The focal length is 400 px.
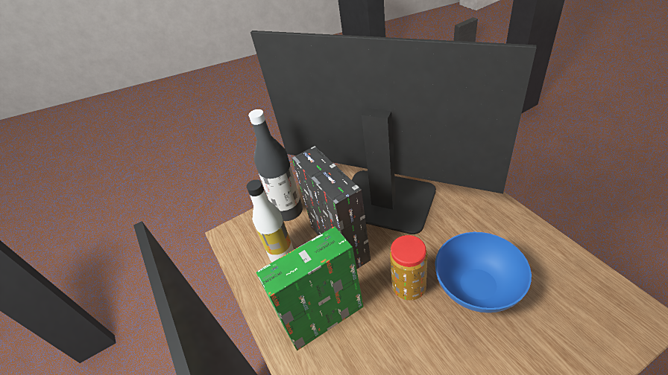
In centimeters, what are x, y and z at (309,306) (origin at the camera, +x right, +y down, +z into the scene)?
(-4.4, 21.0, 69.6)

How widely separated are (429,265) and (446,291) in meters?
0.119

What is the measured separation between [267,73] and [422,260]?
1.652 feet

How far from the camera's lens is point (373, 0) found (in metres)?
2.690

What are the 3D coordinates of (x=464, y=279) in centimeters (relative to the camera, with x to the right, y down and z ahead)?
(26.8, 18.9, 81.4)

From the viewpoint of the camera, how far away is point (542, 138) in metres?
2.334

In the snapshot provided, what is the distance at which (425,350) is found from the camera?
72.9 cm

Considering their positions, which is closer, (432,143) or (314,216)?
(432,143)

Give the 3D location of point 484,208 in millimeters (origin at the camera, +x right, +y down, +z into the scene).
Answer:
(357, 50, 940)

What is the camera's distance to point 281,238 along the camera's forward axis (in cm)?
85.5

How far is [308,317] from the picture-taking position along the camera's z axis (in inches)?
28.13

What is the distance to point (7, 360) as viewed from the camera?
5.935 feet

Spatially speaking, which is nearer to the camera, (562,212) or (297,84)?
(297,84)

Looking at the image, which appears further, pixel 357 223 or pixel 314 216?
pixel 314 216

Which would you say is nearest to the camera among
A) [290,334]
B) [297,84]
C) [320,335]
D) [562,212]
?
[290,334]

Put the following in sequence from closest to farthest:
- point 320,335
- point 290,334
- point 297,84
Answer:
point 290,334 → point 320,335 → point 297,84

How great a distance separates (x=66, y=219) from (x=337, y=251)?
2.413 meters

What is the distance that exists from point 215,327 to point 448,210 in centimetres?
74.4

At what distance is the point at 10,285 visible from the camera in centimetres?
137.5

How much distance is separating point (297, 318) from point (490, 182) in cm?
47.2

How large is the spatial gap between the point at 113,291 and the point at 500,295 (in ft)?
6.261

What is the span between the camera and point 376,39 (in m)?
0.698

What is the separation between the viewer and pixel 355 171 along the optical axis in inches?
43.11
